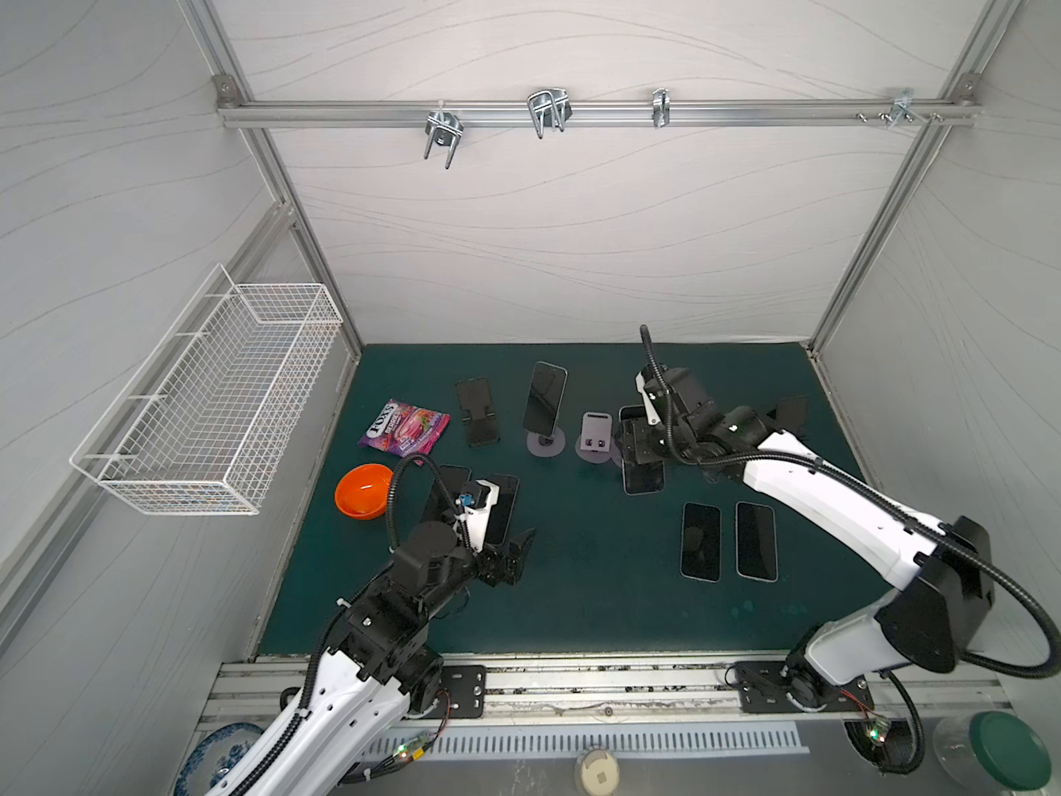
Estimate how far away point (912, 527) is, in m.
0.454
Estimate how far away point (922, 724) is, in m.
0.718
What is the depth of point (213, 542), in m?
0.752
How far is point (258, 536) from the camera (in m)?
0.873
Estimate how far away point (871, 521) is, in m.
0.467
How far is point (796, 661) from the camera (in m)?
0.673
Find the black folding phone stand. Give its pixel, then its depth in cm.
(475, 396), 102.2 cm
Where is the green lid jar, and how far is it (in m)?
(990, 751), 0.619 m
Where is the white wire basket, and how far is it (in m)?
(221, 398), 0.724 m
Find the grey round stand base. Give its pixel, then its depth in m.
(541, 444), 1.054 m
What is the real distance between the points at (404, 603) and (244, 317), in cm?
54.8
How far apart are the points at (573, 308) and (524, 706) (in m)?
0.798
